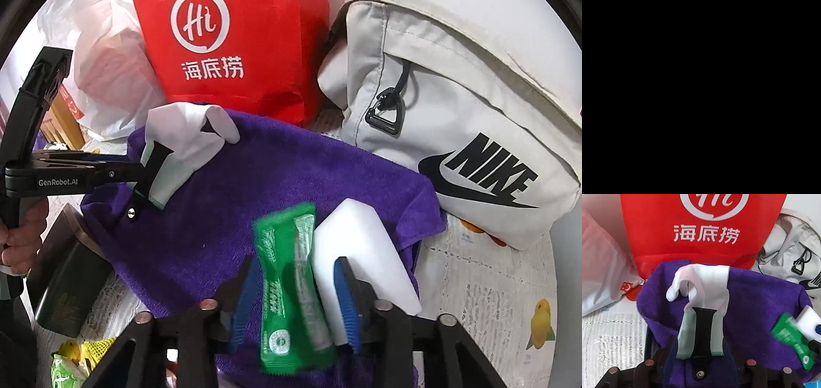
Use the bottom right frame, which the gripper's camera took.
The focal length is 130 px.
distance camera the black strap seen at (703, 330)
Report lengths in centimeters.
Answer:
The camera is 14.3 cm from the black strap seen at (703, 330).
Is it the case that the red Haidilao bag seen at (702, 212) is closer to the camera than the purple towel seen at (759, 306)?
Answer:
yes
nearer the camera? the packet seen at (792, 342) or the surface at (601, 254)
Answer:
The surface at (601, 254) is closer to the camera.
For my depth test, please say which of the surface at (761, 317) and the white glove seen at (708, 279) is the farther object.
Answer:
It would be the surface at (761, 317).
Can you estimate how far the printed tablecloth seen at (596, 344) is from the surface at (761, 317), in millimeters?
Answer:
I'd say 282 mm.
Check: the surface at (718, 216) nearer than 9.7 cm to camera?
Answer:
no
